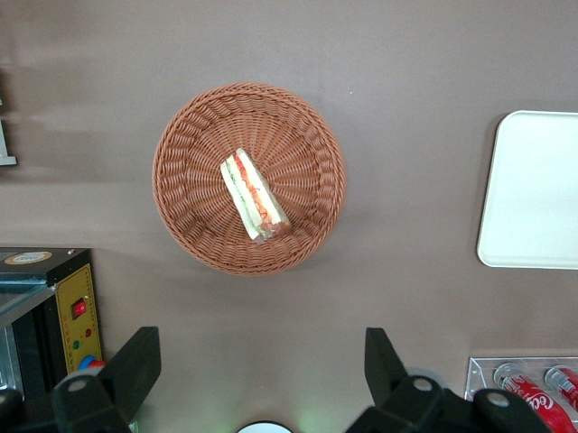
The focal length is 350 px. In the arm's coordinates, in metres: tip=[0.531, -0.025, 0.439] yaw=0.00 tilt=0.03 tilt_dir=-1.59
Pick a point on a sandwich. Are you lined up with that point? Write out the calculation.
Sandwich: pixel (254, 196)
Where the gripper would land: (281, 209)
Gap right in the picture ≈ -0.038 m
Gap up in the picture ≈ 0.021 m
Picture right, in the arm's axes = (cos(yaw), sin(yaw)) = (cos(0.00), sin(0.00)) = (1.000, 0.000)
Picture up, in the arm's axes = (-sin(yaw), cos(yaw)) = (0.000, 1.000)
Move = gap right × picture right + gap up × picture up = -0.038 × (1.000, 0.000) + 0.021 × (0.000, 1.000) = (-0.038, 0.021) m
New position = tip + move = (0.531, -0.025) + (-0.038, 0.021) = (0.493, -0.004) m
Length of the move = √((-0.038)² + 0.021²) = 0.043 m
Lined up (within 0.02 m)? 0.043 ≥ 0.02, so no
